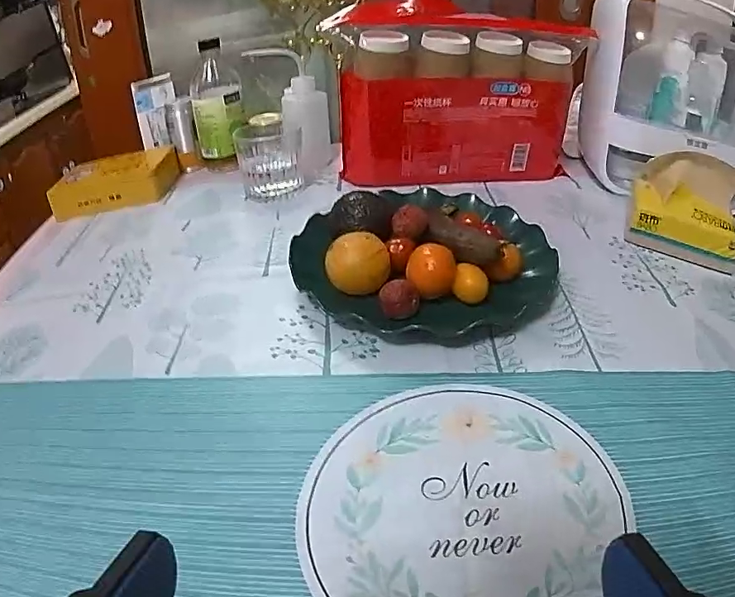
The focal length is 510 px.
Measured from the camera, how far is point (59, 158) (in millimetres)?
1656

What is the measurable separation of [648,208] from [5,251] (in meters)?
1.70

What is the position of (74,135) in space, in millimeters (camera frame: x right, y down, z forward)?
(-1169, -714, 1748)

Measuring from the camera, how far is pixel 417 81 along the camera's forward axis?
525 millimetres

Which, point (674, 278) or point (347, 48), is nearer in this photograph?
point (674, 278)

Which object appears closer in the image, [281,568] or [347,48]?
[281,568]

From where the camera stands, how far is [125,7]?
63.1 cm

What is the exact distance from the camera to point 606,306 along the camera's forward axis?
0.42 metres

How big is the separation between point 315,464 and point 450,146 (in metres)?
0.43

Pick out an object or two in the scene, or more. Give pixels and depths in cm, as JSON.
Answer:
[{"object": "dark green plate", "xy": [519, 309], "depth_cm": 38.6}]

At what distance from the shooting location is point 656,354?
37.0cm

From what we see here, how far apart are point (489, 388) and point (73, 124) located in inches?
80.69

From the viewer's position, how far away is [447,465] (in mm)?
296

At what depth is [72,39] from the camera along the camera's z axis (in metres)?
0.67

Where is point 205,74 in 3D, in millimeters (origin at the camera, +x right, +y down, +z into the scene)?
(-220, -318, 631)

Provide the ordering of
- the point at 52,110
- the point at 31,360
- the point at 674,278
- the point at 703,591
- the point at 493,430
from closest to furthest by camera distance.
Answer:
1. the point at 703,591
2. the point at 493,430
3. the point at 31,360
4. the point at 674,278
5. the point at 52,110

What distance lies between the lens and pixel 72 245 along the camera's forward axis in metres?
0.57

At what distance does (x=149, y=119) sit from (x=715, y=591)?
33.75 inches
